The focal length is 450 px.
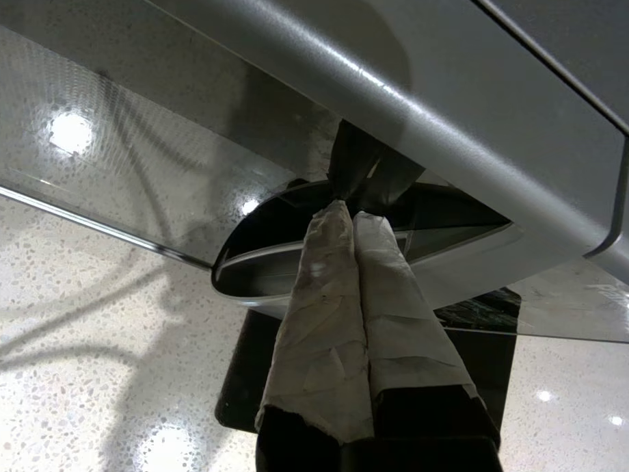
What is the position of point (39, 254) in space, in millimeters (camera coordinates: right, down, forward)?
(-181, 12, 291)

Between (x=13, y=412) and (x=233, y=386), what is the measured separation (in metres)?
0.144

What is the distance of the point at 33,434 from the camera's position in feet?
0.916

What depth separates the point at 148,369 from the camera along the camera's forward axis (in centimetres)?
31.7

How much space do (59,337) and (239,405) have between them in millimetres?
138

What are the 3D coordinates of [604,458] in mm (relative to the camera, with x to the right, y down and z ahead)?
(396, 304, 608)

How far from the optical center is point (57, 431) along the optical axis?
28.6 cm

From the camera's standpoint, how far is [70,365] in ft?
0.963

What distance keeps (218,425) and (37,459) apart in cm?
11.9

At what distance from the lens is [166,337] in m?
0.326

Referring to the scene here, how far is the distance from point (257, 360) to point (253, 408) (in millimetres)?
38

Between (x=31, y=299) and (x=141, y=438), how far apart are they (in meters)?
0.122

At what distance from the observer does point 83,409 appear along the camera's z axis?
294 millimetres

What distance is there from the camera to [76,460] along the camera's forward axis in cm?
29.0

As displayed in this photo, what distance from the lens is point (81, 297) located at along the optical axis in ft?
0.987

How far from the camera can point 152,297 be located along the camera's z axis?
32.4cm

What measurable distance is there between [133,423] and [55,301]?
100 mm

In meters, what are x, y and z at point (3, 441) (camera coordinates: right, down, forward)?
(-0.193, 0.127, 0.270)
